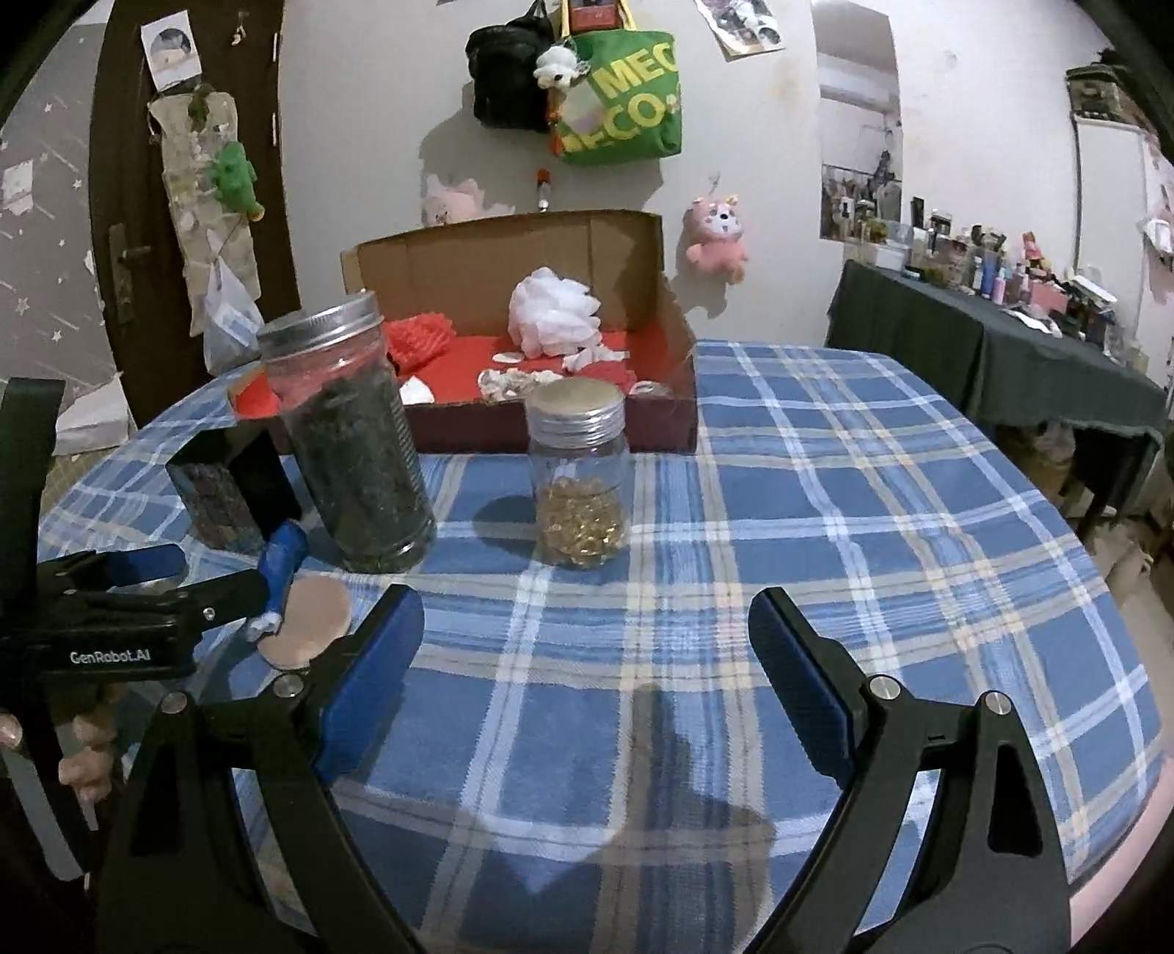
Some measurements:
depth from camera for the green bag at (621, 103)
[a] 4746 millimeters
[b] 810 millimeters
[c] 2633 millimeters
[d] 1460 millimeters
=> b
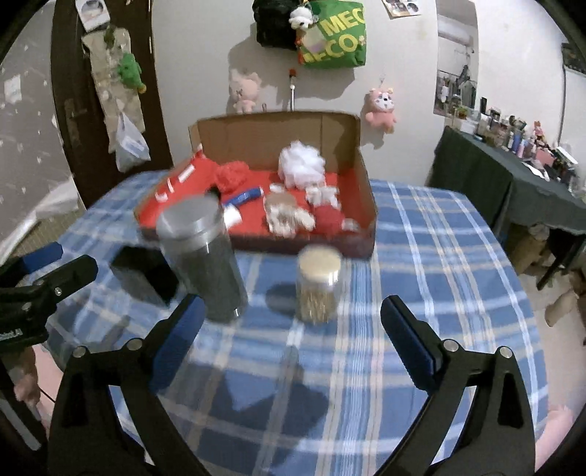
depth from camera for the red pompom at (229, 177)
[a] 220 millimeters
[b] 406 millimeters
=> b
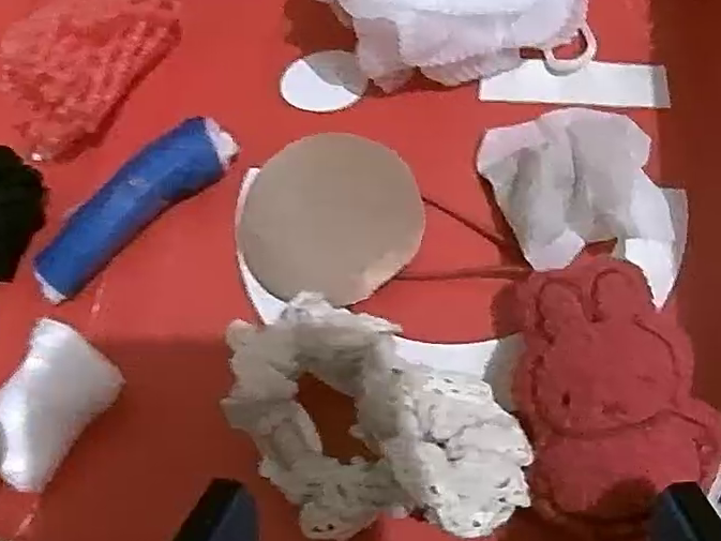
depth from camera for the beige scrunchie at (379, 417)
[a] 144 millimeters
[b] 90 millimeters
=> a
